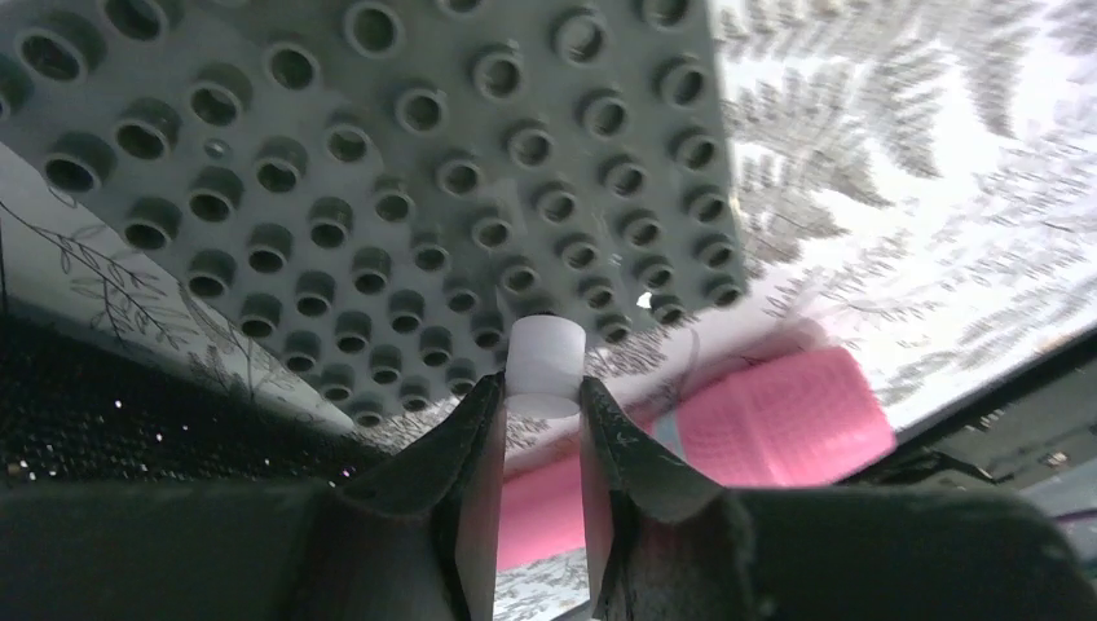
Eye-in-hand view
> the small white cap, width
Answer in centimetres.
2 cm
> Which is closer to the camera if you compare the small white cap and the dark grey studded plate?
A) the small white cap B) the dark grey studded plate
B) the dark grey studded plate
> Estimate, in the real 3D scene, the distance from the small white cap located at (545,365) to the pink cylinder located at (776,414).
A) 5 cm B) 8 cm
B) 8 cm
